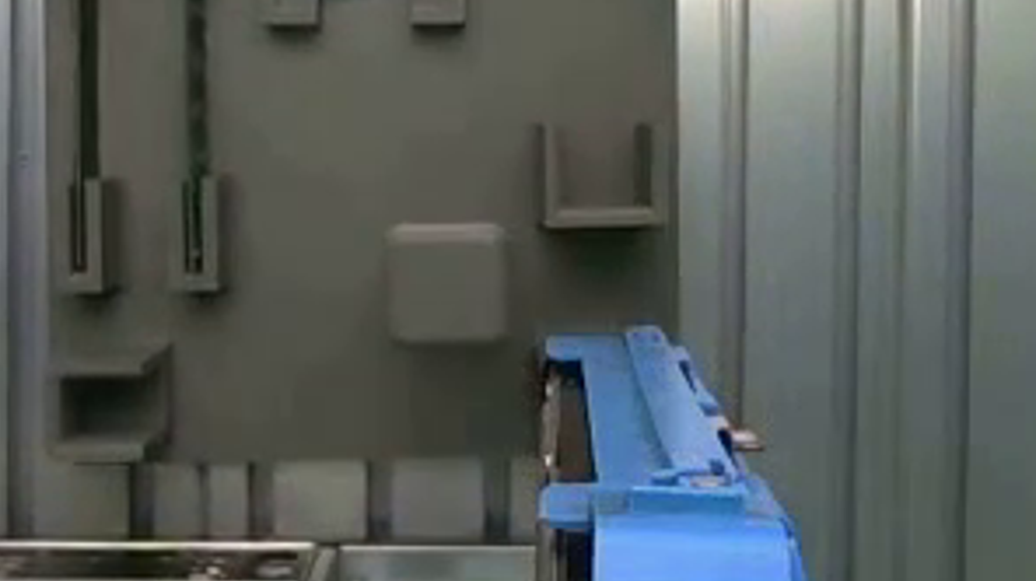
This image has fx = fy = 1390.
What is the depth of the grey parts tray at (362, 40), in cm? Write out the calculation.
Physical size ≈ 19.9 cm
Edges: (50, 134), (673, 134)
Size in pixels = 673 − 50 = 623 px
Depth = focal length × physical size / size in pixels = 1390 × 19.9 / 623 = 44.4 cm
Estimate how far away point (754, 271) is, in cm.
47.2
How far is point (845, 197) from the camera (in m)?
0.475
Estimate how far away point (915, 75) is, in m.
0.475
